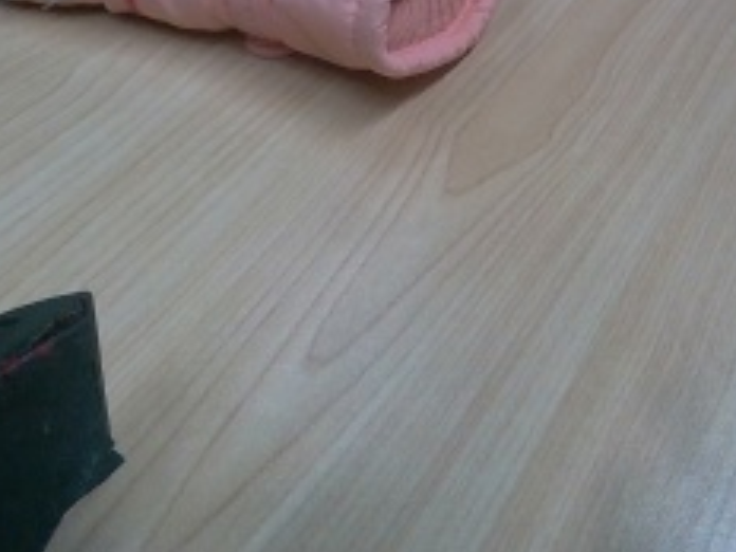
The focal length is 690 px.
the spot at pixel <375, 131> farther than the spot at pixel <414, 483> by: 69mm
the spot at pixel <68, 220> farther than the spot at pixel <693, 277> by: 23mm
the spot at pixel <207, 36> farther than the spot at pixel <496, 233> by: 67mm
